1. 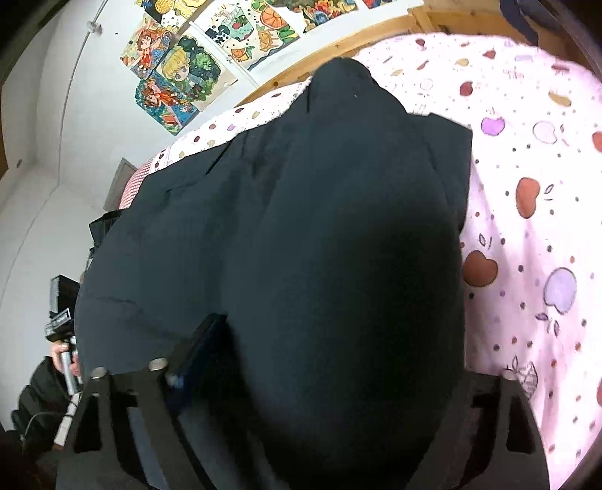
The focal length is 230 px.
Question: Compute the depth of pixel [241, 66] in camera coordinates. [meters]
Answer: 0.645 meters.

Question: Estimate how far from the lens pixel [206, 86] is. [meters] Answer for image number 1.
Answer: 0.717 meters.

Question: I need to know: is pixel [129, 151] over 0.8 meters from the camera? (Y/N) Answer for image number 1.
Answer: Y.

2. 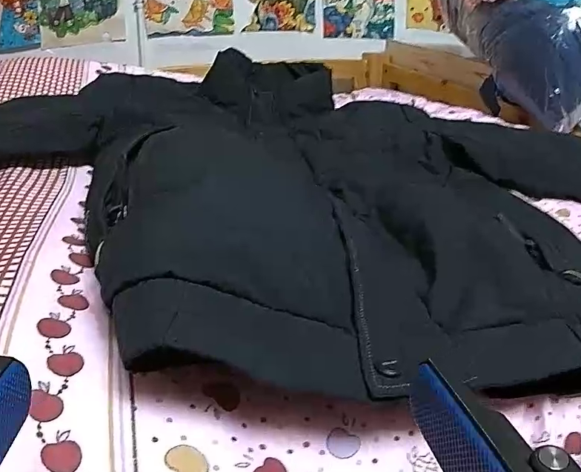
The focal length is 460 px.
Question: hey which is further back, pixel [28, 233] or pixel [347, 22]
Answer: Pixel [347, 22].

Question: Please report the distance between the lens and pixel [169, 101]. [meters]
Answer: 0.610 meters.

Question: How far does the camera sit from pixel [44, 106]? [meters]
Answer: 0.531 meters.

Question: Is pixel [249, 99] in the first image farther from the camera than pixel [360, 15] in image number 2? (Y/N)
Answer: N.

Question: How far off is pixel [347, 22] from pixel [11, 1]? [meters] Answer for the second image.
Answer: 0.998 meters.

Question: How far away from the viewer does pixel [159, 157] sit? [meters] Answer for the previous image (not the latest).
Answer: 0.423 meters.

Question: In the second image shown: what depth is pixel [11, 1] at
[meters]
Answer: 0.976 meters.

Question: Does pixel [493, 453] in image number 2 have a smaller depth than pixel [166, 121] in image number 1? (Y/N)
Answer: Y.

